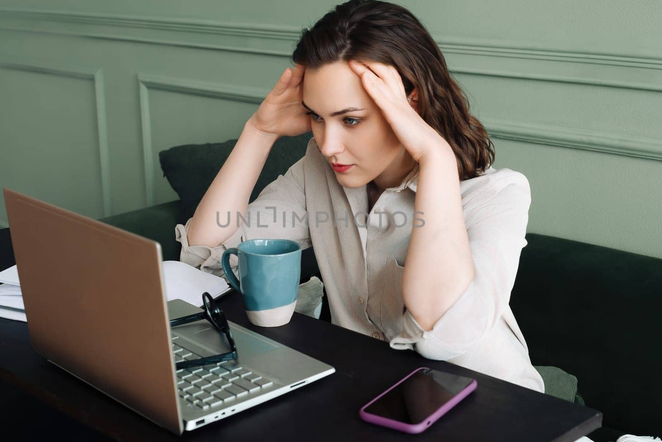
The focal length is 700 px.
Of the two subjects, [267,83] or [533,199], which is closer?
[533,199]

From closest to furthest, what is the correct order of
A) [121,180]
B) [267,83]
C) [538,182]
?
[538,182], [267,83], [121,180]

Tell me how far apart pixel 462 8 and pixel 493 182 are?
0.85m

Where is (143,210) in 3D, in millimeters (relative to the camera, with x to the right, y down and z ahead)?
(-556, -31, 2067)

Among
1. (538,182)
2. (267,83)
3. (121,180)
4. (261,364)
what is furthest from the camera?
(121,180)

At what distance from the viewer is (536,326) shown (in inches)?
65.1

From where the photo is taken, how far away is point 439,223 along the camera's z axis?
102cm

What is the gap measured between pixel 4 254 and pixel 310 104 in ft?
2.13

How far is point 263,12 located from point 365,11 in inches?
45.7

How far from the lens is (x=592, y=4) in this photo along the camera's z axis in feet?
5.47

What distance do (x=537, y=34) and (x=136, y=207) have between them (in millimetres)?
1796

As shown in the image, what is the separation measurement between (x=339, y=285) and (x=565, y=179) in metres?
0.77

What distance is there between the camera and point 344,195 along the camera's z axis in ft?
4.47

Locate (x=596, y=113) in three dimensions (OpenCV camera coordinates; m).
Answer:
(0.65, -0.26, 1.72)

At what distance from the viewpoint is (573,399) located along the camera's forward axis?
135 centimetres

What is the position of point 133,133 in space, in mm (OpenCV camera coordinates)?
(-797, -353, 2805)

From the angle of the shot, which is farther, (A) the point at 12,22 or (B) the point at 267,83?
(A) the point at 12,22

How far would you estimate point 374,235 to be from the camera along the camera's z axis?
50.8 inches

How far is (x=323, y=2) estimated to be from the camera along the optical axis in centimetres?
215

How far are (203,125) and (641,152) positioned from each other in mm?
1521

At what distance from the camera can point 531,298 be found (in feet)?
5.45

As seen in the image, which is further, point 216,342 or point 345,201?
point 345,201

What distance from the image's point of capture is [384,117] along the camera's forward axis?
117 cm
